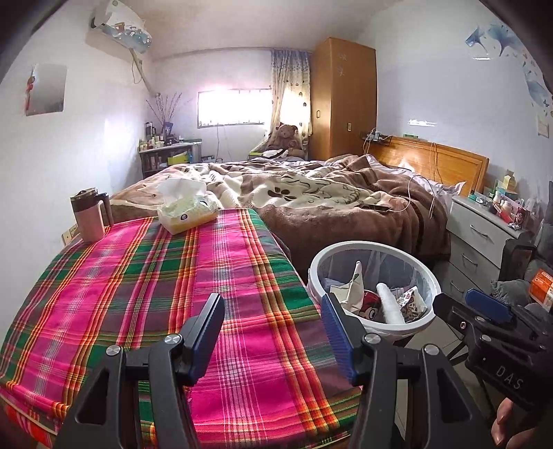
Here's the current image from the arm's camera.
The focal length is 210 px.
1. From this vantage point, how far off is point column 101, row 225? A rough figure will do.
17in.
2. How far into the scene is point column 151, row 149, counting from the camera? A rough figure will do.
80in.
3. For this image, determine the depth of point column 159, row 151. A rough figure will do.
86in.
4. Depth-wise, point column 441, row 299 or point column 404, row 245: which comes first?
Point column 441, row 299.
5. Given 200in, is point column 216, row 129 nearer the camera than that?
Yes.
6. Estimate the camera's range to point column 289, row 301. A rough figure will do.
11in.
